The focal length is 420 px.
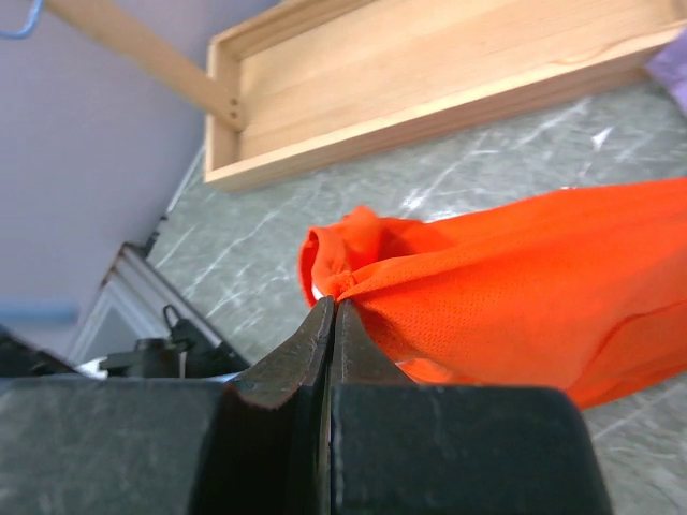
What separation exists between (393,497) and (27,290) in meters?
0.770

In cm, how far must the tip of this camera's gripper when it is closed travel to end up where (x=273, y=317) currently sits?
41.3

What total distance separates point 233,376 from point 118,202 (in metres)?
0.348

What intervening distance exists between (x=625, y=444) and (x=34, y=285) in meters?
0.770

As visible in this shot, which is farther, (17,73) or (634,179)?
(17,73)

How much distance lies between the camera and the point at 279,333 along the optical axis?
21.13 inches

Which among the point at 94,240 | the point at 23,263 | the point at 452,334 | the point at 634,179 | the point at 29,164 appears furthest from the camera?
the point at 94,240

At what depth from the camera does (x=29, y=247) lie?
59.6 cm

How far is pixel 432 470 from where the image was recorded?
3.0 cm

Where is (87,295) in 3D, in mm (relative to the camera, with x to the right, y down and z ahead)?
(-445, 68, 704)

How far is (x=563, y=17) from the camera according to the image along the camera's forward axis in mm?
440

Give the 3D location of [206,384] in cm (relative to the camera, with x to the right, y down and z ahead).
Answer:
(-1.2, 1.0, 3.4)

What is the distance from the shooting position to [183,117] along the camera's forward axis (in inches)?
26.52

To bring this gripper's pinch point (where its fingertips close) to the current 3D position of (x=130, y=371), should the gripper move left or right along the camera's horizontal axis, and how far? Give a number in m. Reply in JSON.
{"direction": "left", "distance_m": 0.230}

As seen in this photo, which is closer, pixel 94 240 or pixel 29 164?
pixel 29 164

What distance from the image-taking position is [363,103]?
53.7 cm

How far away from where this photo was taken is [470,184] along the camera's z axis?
45.8 cm

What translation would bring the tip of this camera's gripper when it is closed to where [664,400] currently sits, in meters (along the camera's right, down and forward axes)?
(0.266, 0.103, 0.197)

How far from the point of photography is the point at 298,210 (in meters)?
0.558

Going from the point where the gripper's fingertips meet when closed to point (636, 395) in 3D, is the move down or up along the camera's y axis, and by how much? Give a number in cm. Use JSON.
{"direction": "down", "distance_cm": 10.1}

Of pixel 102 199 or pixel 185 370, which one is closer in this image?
pixel 185 370

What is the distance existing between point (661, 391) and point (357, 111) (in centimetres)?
43.4

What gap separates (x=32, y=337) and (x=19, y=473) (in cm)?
81.4

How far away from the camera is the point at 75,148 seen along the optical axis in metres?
0.579

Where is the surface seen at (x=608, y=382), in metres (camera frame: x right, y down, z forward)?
(0.201, 0.100, 0.327)

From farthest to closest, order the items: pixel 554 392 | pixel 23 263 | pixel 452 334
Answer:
pixel 23 263 > pixel 452 334 > pixel 554 392

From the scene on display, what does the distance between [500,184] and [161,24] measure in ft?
1.671
